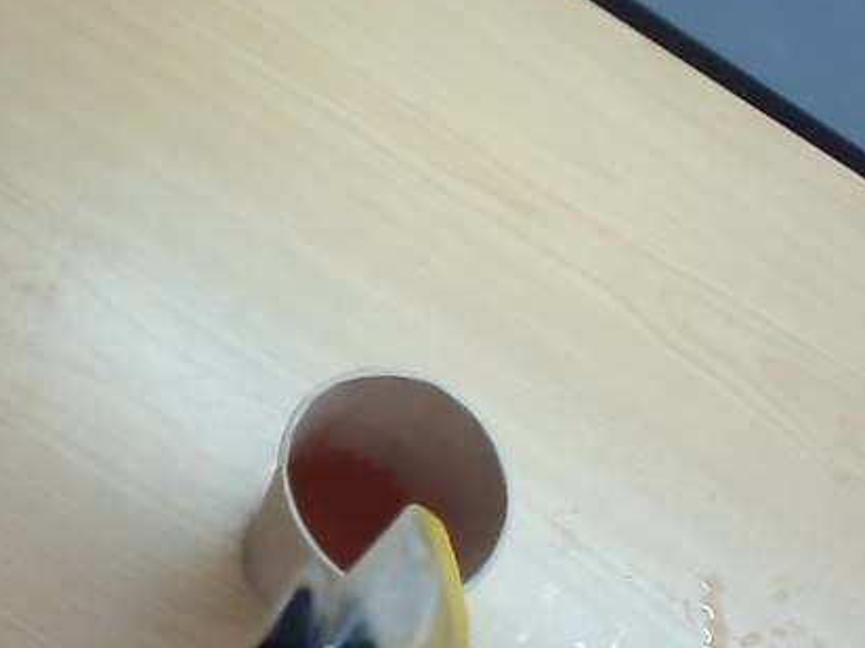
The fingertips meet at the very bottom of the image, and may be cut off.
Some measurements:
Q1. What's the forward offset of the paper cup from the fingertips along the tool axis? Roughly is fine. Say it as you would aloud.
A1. Twenty centimetres

